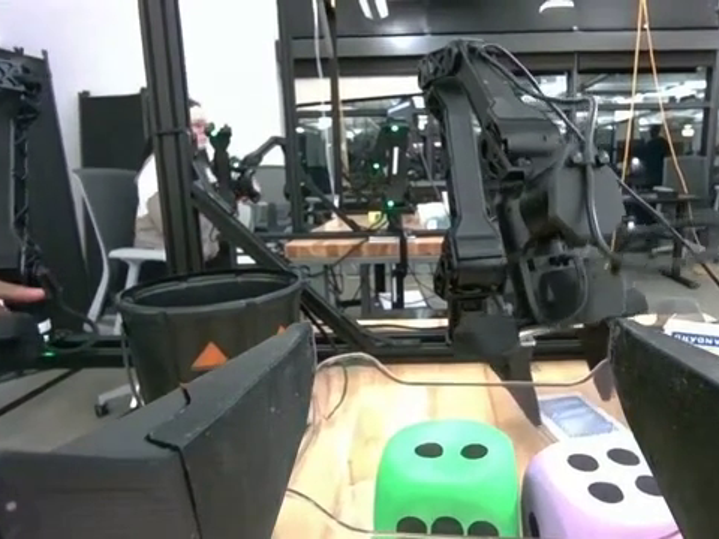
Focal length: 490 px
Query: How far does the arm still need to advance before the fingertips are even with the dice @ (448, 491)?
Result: Estimated 0.107 m.
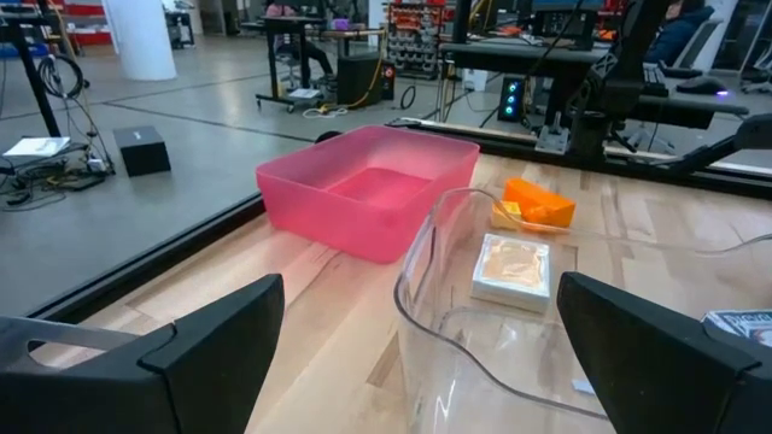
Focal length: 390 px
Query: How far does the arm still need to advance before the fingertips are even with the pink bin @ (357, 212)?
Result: Estimated 0.256 m.
